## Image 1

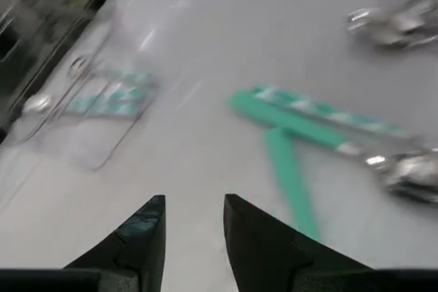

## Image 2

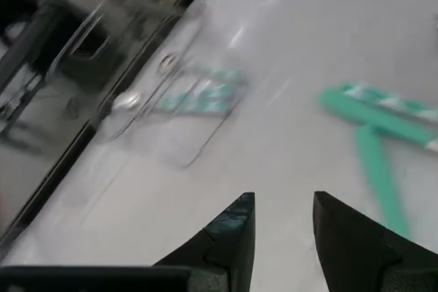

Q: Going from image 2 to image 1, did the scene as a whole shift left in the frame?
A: yes
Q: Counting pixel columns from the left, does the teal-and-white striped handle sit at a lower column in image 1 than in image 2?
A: yes
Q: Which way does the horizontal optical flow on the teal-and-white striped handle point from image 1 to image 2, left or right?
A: right
